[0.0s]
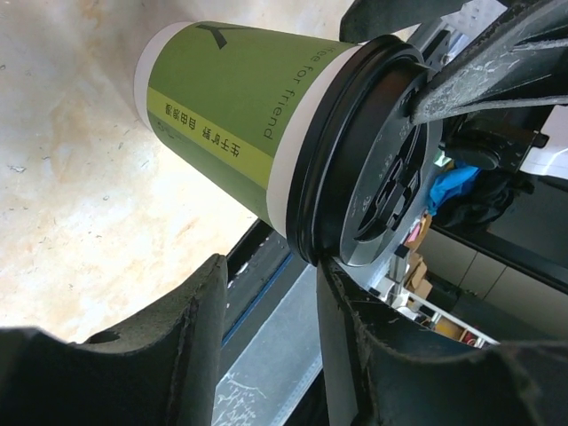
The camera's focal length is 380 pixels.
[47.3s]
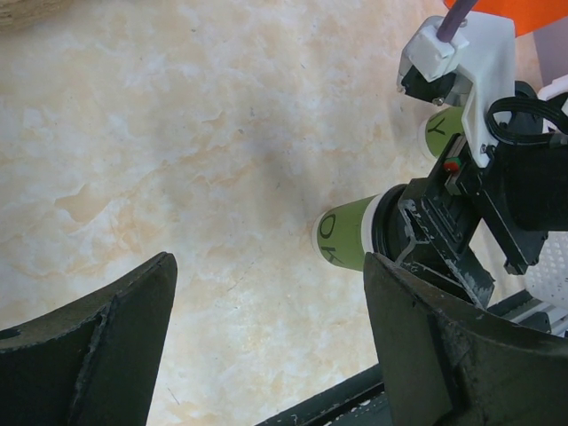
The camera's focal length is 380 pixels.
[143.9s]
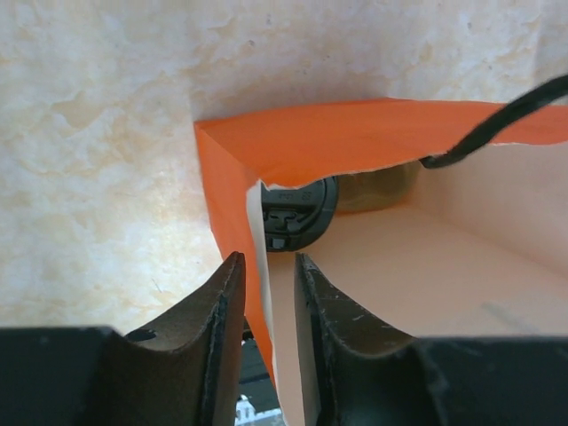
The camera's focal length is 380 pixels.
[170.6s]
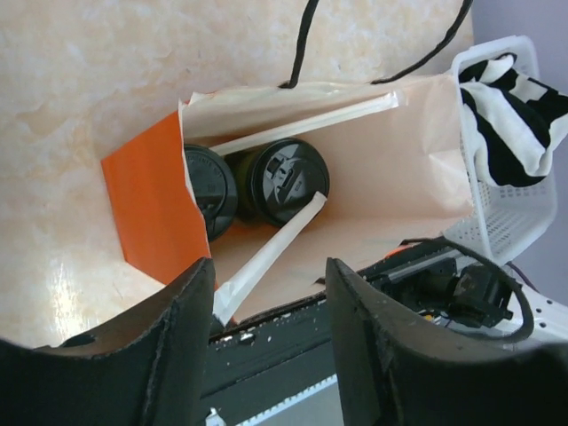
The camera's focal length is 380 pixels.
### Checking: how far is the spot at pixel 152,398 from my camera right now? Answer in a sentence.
From the lens, the spot at pixel 152,398 is about 69 millimetres away.

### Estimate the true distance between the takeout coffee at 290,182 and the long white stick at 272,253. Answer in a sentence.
Taking depth into account, the takeout coffee at 290,182 and the long white stick at 272,253 are 150 millimetres apart.

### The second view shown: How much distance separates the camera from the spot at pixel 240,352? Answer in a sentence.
The image puts the spot at pixel 240,352 at a depth of 376 millimetres.

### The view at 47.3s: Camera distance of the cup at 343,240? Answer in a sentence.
The range from the camera to the cup at 343,240 is 371 millimetres.

